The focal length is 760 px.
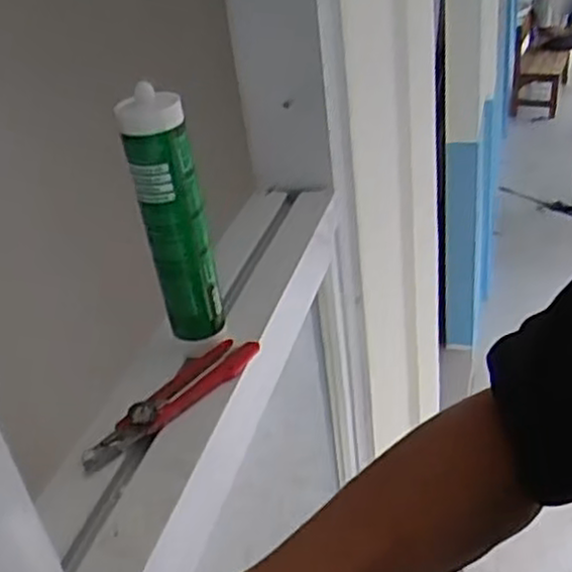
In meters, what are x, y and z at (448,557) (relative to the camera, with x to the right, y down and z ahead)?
(0.093, 0.155, 0.426)

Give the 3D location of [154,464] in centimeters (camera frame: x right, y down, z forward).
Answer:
(-10.0, 13.7, 57.8)

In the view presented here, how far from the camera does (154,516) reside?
20.29 inches

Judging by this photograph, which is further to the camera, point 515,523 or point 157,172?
point 157,172

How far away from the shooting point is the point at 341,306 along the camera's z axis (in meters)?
1.017

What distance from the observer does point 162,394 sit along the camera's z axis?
605mm

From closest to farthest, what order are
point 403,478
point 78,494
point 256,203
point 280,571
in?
point 280,571
point 403,478
point 78,494
point 256,203

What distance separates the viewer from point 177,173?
574 millimetres

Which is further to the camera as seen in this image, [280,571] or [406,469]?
[406,469]

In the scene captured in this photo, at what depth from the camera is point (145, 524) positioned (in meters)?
0.509

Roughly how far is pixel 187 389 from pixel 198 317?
6.4cm

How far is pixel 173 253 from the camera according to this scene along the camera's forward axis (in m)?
0.606

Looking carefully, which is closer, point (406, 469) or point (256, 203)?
point (406, 469)

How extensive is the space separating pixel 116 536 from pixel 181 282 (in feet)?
0.692

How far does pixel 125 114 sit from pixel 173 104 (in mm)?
37

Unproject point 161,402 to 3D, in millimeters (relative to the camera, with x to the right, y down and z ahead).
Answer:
(-97, 91, 595)

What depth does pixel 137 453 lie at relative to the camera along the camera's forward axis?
571mm

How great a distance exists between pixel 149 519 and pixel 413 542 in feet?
0.624

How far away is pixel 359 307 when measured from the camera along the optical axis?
103.0cm

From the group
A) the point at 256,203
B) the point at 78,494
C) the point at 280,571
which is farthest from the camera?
the point at 256,203

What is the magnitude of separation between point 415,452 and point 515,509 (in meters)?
0.066

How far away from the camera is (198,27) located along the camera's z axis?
95.0 centimetres

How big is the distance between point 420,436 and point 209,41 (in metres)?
0.688
